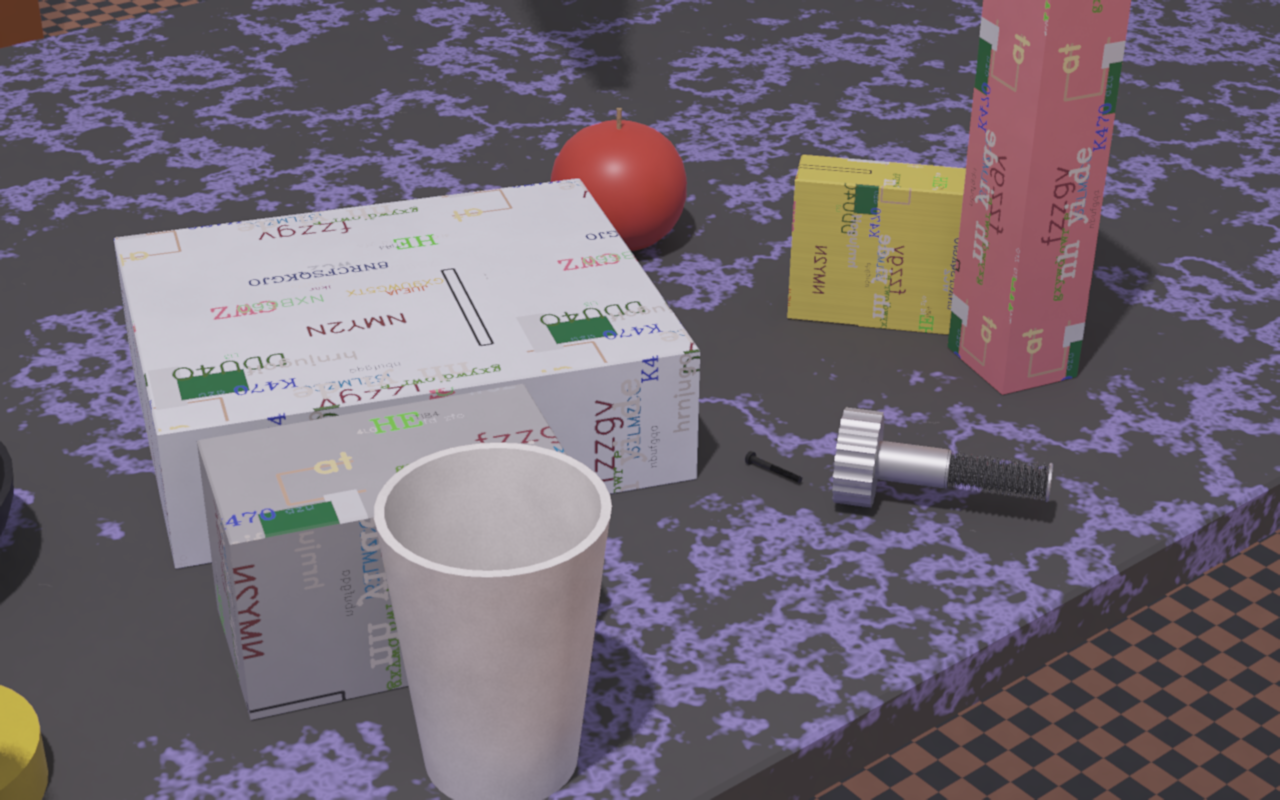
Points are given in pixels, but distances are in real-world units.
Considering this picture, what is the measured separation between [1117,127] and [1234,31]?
0.612 feet

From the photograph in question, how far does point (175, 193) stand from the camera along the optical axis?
104.3cm

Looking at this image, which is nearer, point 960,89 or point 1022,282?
point 1022,282

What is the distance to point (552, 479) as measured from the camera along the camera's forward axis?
64.7cm

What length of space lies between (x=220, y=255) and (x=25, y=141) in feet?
1.006

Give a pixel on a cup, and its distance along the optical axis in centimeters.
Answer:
(499, 626), 60.0 centimeters

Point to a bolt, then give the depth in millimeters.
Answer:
(918,465), 785 millimeters

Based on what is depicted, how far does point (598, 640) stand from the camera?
0.726 meters

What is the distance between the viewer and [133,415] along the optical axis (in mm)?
855

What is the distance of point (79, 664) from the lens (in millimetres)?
711

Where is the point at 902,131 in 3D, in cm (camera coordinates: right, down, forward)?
(14.8, -15.1, 112.2)

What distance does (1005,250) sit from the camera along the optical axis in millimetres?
849

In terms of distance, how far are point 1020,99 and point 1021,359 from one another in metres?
0.119

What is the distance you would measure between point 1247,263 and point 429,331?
17.05 inches

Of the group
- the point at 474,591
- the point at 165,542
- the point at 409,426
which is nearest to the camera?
the point at 474,591

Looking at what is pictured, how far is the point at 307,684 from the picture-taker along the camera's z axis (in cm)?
68.6

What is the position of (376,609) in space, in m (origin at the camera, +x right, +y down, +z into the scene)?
(-0.090, 0.072, 0.680)

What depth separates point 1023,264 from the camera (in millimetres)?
844

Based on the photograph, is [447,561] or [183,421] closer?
[447,561]
